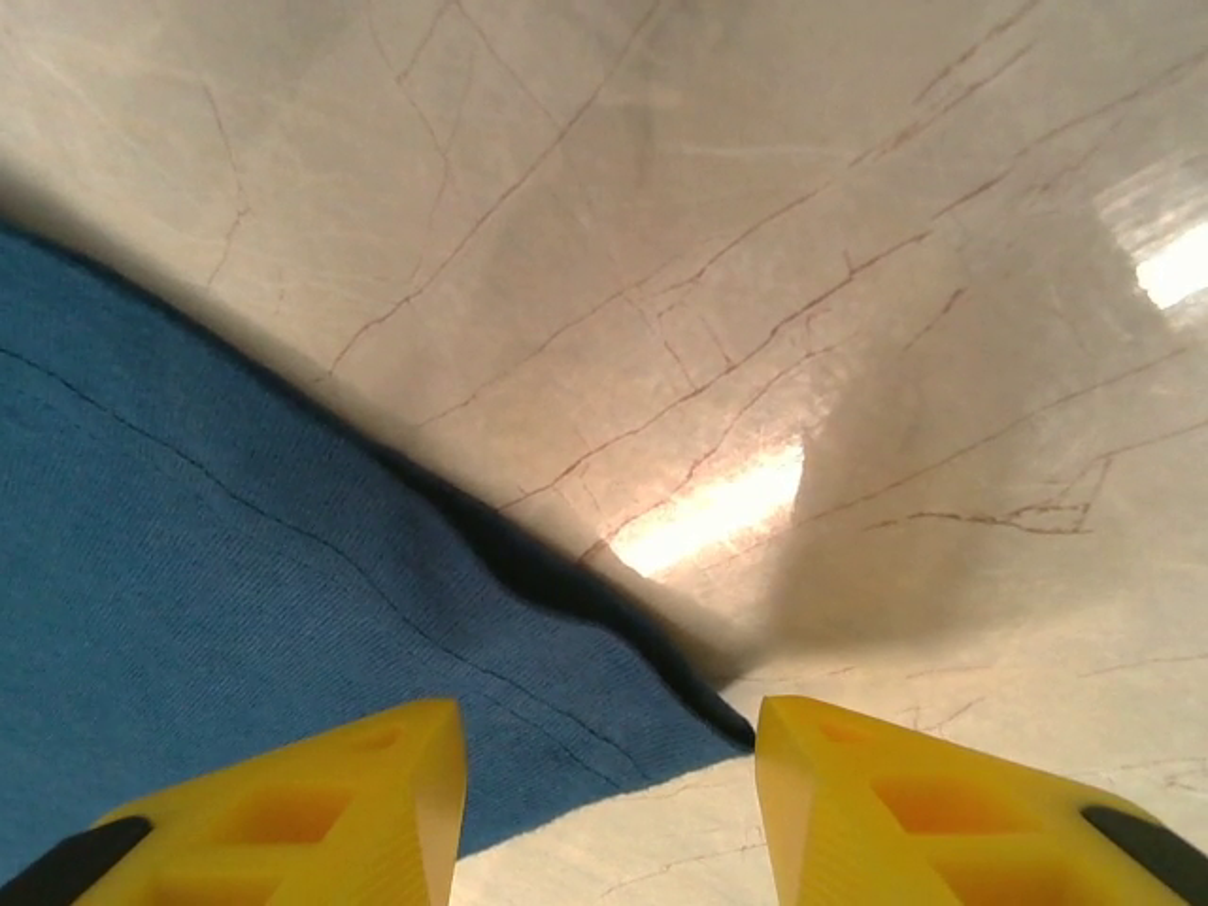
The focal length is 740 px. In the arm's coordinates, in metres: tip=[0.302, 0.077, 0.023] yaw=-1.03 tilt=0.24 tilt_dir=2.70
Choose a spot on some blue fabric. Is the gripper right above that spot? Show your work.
Blue fabric: pixel (233, 580)
Spot straight below the gripper: (619, 682)
Offset right in the picture ≈ -0.054 m
Offset up in the picture ≈ 0.010 m
Picture right, in the arm's axes = (cos(yaw), sin(yaw)) = (cos(-1.03), sin(-1.03)) = (0.515, -0.857)
Picture up, in the arm's axes = (-sin(yaw), cos(yaw)) = (0.857, 0.515)
Move = offset right × picture right + offset up × picture up = -0.054 × (0.515, -0.857) + 0.010 × (0.857, 0.515) = (-0.019, 0.051) m
Target = tip + move = (0.302, 0.077) + (-0.019, 0.051) = (0.283, 0.128) m
Distance to move = √((-0.019)² + 0.051²) = 0.054 m
Lined up (within 0.02 m)? 0.054 ≥ 0.02, so no
